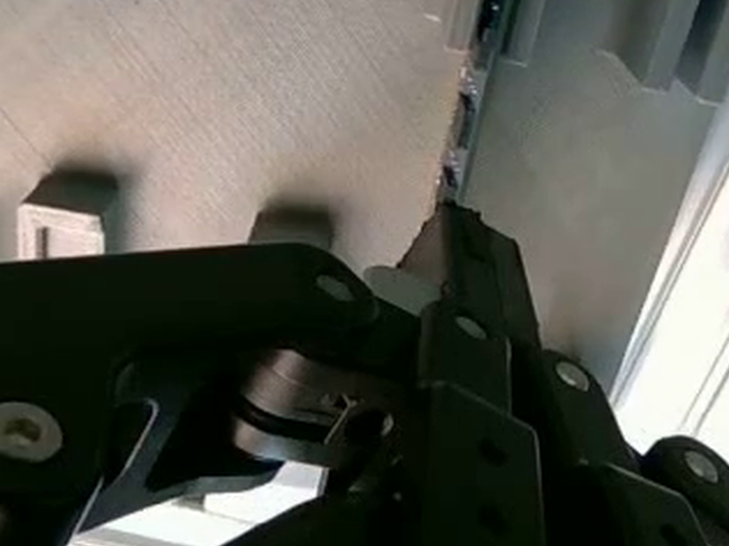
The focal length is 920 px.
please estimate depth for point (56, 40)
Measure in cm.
18.8 cm
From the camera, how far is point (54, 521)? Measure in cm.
7.4 cm
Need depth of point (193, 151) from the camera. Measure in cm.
19.7 cm
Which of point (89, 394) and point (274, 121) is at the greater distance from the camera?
point (274, 121)
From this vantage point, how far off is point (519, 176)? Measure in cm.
19.6 cm
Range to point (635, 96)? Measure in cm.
18.7 cm
